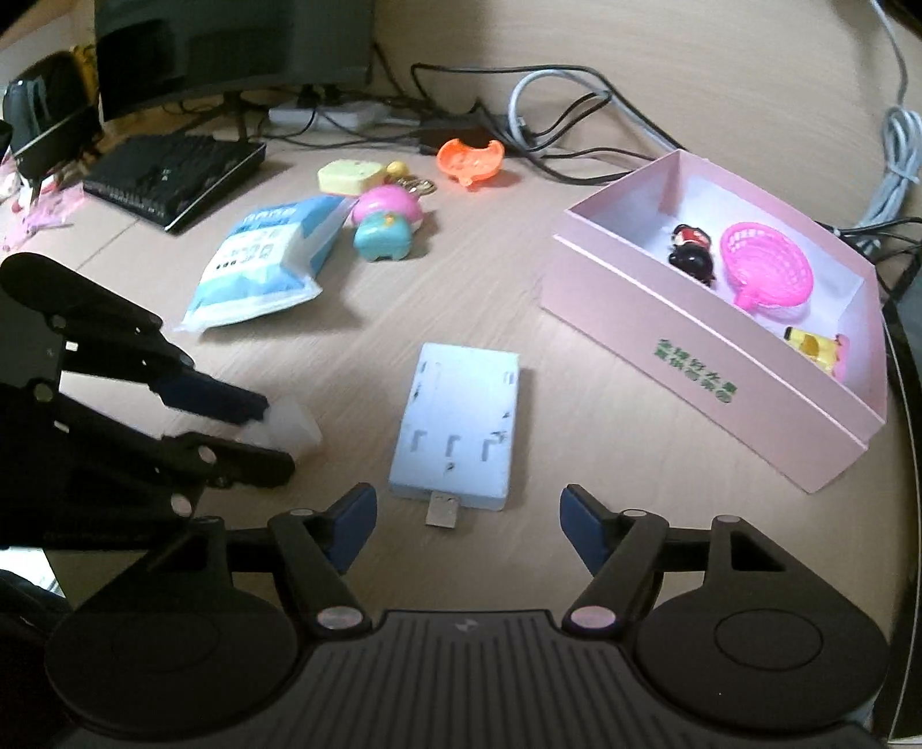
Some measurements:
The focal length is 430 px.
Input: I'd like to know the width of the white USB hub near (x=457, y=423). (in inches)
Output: Looks like 1.9 in.
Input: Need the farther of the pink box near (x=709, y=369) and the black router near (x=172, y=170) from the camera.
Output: I'd go with the black router.
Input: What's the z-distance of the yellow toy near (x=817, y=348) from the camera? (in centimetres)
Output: I'd say 19.0 cm.
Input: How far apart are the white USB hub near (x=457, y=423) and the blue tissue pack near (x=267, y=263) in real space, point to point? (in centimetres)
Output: 14.2 cm
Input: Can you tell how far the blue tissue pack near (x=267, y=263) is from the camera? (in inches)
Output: Approximately 8.6 in.
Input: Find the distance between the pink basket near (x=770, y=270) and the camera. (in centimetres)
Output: That's 26.3 cm.
